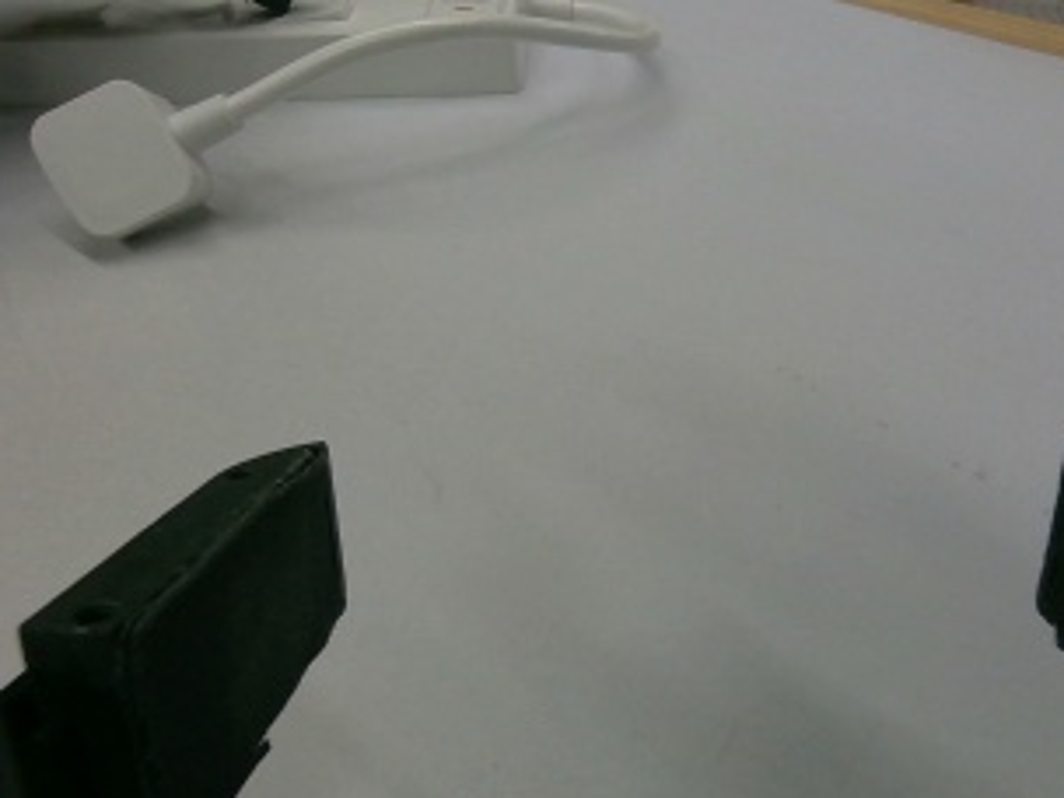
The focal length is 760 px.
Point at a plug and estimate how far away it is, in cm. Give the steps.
Pixel: (113, 145)
Edge pixels: (58, 191), (224, 109)
Size in pixels = √((224 - 58)² + (191 - 109)²) = 185 px
Physical size ≈ 5.4 cm
Distance from the camera = focal length · physical size / size in pixels = 760 · 5.4 / 185 = 22.2 cm
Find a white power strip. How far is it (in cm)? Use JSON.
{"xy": [33, 50], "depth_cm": 27.4}
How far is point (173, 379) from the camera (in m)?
0.187
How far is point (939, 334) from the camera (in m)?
0.194
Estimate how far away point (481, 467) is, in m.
0.167
